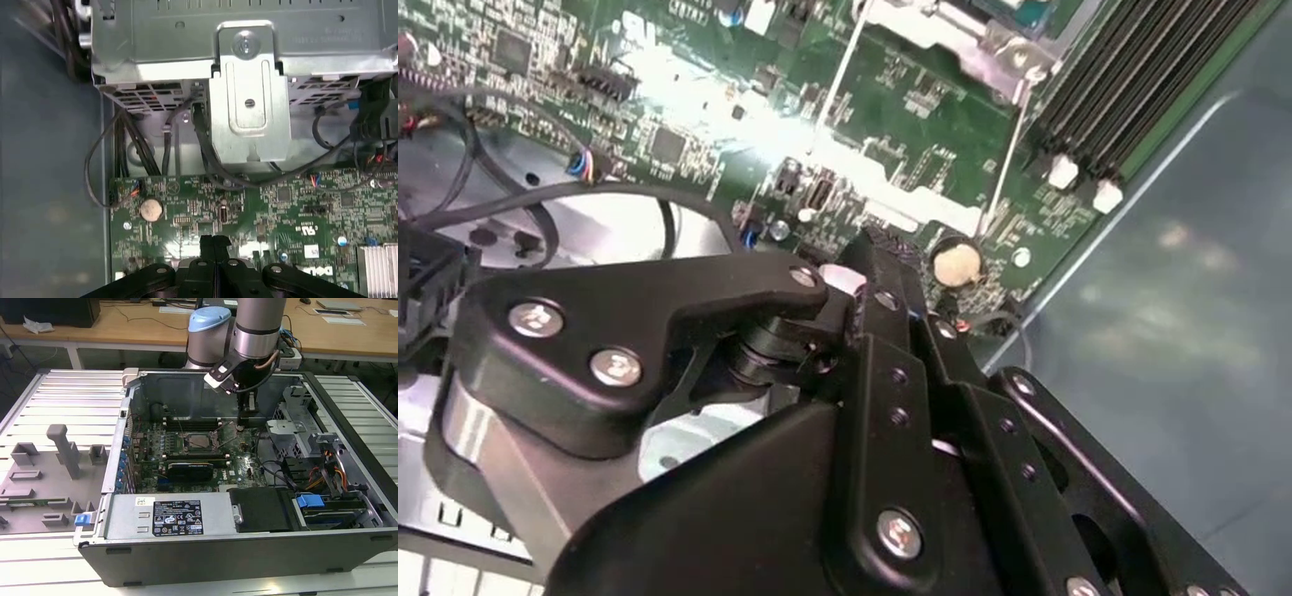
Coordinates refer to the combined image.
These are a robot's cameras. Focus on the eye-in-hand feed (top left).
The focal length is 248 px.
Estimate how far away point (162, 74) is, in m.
0.155
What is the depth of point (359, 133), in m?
0.177
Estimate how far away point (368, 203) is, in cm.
22.6
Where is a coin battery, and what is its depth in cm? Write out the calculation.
Pixel: (151, 209)
Opposite edges: (140, 210), (163, 210)
Size in pixels = 163 − 140 = 23 px
Actual size ≈ 2.1 cm
Depth = focal length × actual size ÷ size in pixels = 248 × 2.1 ÷ 23 = 22.6 cm
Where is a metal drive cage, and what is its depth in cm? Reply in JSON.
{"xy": [248, 94], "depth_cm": 15.1}
